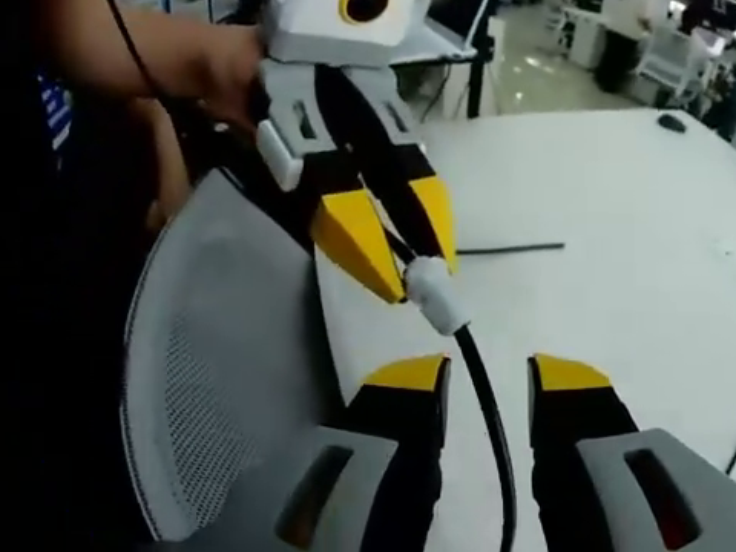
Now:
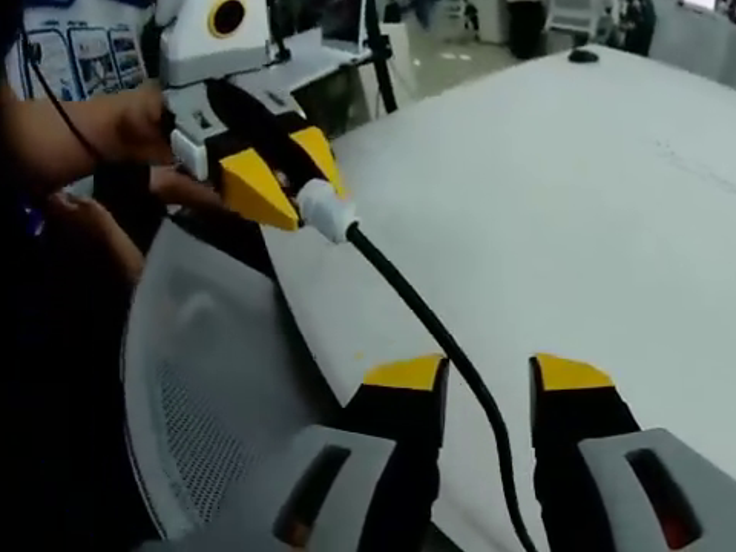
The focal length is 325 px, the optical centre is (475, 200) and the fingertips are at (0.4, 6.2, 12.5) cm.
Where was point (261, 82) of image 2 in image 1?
[382, 87]
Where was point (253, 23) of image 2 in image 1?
[392, 18]
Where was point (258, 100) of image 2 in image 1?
[378, 116]
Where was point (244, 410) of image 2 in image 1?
[250, 387]
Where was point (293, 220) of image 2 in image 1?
[396, 295]
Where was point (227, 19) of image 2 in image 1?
[364, 5]
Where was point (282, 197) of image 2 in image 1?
[394, 264]
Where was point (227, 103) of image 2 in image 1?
[339, 109]
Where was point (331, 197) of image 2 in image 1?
[447, 282]
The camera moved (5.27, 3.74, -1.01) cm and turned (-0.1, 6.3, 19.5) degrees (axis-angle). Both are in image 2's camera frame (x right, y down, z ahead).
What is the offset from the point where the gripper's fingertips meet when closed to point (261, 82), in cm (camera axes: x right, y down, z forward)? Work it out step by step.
Match in image 1: (382, 87)
Lens distortion: too large to triangulate
Depth ~ 17.8 cm
Right of the camera ~ -14.8 cm
Down from the camera ~ -8.2 cm
Offset = (right, down, depth) - fingertips = (-14.8, -8.2, 17.8) - (0.4, 6.2, 12.5) = (-15.2, -14.4, 5.3) cm
Between the fingers? no
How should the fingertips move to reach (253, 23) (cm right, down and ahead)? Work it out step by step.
Match in image 1: (392, 18)
Lens distortion: too large to triangulate
Depth ~ 16.1 cm
Right of the camera ~ -15.3 cm
Down from the camera ~ -12.2 cm
Offset = (right, down, depth) - fingertips = (-15.3, -12.2, 16.1) - (0.4, 6.2, 12.5) = (-15.7, -18.4, 3.6) cm
Between the fingers? no
